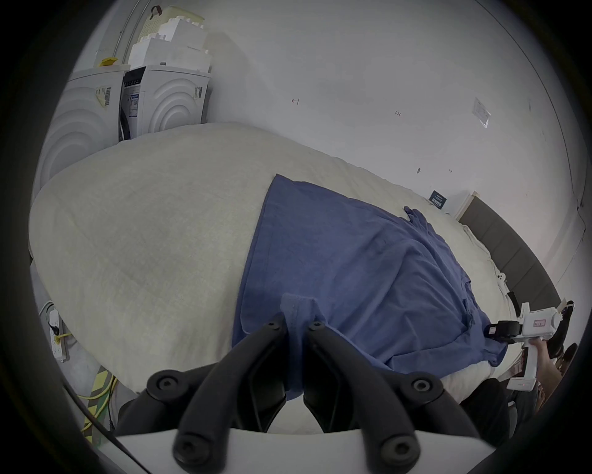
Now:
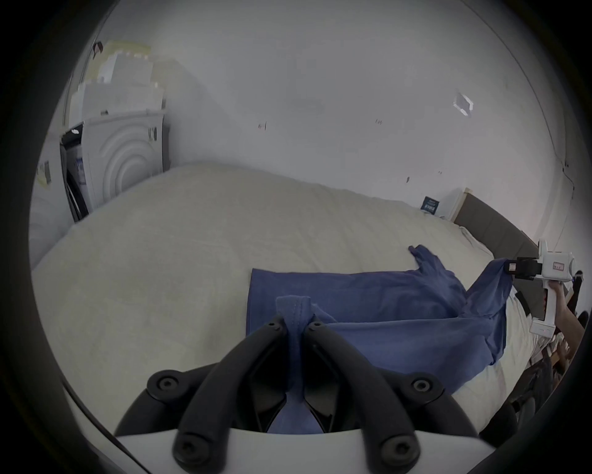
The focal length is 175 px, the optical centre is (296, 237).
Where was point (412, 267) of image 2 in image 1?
[404, 219]
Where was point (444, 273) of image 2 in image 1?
[434, 235]
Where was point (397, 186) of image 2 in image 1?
[408, 175]
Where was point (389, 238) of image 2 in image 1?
[389, 199]
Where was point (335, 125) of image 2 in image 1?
[358, 110]
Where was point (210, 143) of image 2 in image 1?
[247, 108]
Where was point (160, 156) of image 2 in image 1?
[200, 112]
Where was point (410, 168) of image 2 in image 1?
[422, 161]
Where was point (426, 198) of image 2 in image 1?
[434, 192]
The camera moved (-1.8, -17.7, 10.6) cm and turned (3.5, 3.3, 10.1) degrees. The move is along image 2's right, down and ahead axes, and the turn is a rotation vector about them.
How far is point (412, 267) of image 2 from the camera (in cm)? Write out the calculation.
In image 1: (404, 219)
Lens distortion: too large to triangulate
Estimated depth ≈ 43.3 cm
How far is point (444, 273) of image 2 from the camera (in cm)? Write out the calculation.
In image 1: (434, 235)
Lens distortion: too large to triangulate
Estimated depth ≈ 42.3 cm
